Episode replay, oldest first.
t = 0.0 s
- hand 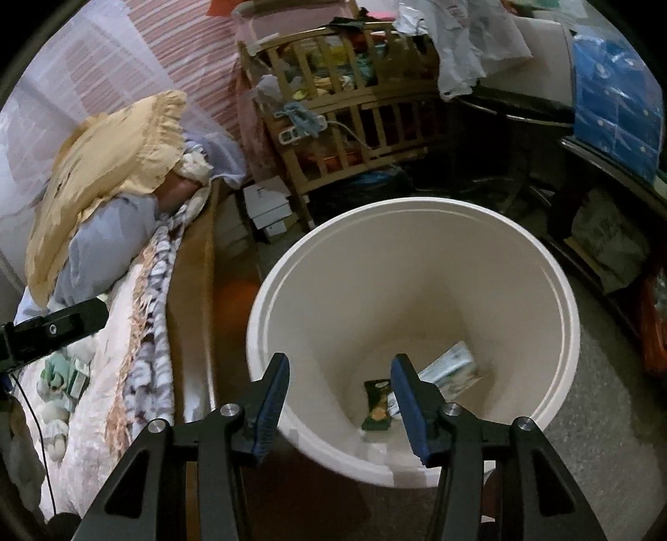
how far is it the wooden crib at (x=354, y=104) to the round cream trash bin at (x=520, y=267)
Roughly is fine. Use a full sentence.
The Euclidean distance from the wooden crib at (x=354, y=104) to the round cream trash bin at (x=520, y=267) measures 874 mm.
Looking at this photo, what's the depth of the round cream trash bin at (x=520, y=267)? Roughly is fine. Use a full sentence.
In camera coordinates, the round cream trash bin at (x=520, y=267) has a depth of 198 mm.
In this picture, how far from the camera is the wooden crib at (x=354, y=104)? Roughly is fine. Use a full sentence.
Seen from the camera, the wooden crib at (x=354, y=104) lies at a depth of 748 mm.
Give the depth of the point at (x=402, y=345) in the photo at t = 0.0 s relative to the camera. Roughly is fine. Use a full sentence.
Measured from the camera, the point at (x=402, y=345) in the photo at t = 0.0 s is 388 mm away.
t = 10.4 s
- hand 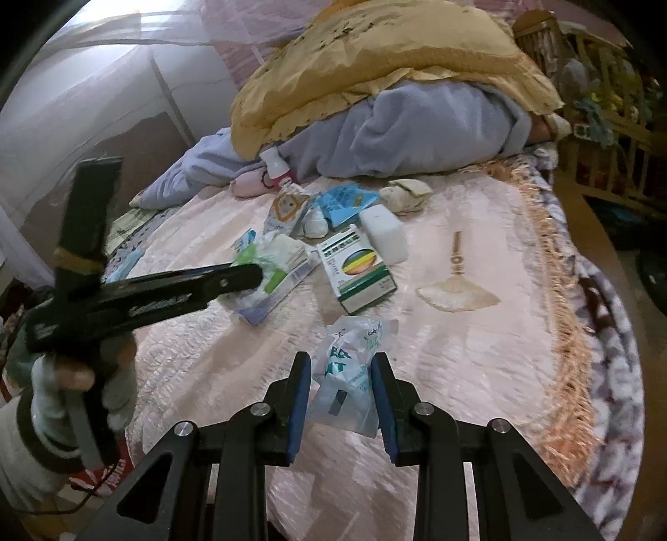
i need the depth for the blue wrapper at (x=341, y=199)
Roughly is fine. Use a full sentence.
Measured from the camera, the blue wrapper at (x=341, y=199) is 354 mm away.
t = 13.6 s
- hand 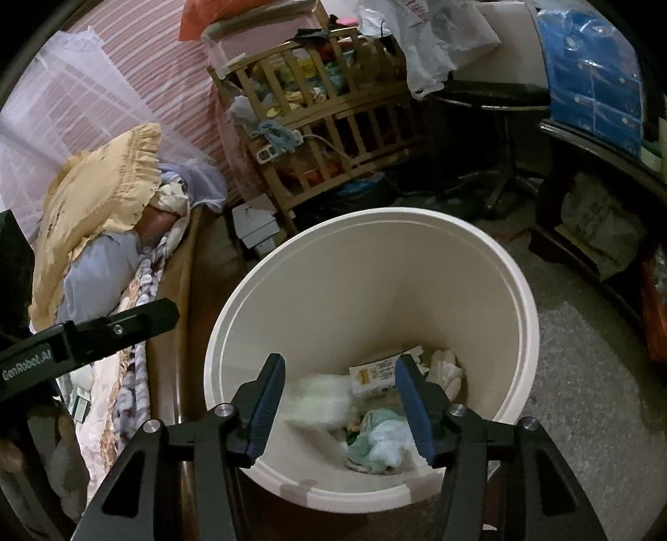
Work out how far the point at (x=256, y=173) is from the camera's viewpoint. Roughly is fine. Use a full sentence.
The image puts the point at (x=256, y=173) at a depth of 1270 mm.
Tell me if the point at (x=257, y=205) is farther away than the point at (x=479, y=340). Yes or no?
yes
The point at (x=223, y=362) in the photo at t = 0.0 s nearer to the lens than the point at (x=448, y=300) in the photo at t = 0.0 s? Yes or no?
yes
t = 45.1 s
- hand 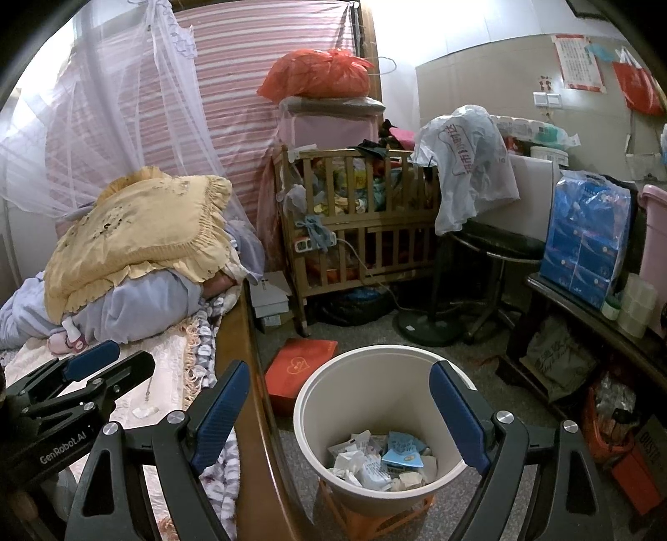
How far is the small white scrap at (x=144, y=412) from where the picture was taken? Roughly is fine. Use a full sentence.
The image puts the small white scrap at (x=144, y=412) at a depth of 300 mm.
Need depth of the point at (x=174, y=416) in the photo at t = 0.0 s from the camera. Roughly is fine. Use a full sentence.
The estimated depth of the point at (x=174, y=416) in the photo at t = 0.0 s from the camera is 158 mm.
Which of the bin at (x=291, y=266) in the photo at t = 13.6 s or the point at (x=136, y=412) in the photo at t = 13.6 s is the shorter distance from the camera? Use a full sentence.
From the camera's viewpoint, the closer of the bin at (x=291, y=266) in the photo at t = 13.6 s and the point at (x=136, y=412) in the photo at t = 13.6 s is the point at (x=136, y=412) in the photo at t = 13.6 s.
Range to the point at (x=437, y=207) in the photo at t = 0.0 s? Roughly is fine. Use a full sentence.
Measured from the camera, the point at (x=437, y=207) in the photo at t = 0.0 s is 250 mm away.
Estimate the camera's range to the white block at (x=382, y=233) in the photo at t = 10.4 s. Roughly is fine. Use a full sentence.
As far as I can tell, the white block at (x=382, y=233) in the photo at t = 10.4 s is 226 mm from the camera.
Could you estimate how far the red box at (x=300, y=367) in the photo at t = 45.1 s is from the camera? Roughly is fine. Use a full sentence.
The z-distance from the camera to the red box at (x=300, y=367) in the photo at t = 45.1 s is 892 mm.
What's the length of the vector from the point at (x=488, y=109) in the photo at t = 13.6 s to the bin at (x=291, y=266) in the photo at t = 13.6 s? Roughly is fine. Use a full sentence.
The distance of the point at (x=488, y=109) in the photo at t = 13.6 s from the bin at (x=291, y=266) in the photo at t = 13.6 s is about 773 mm.
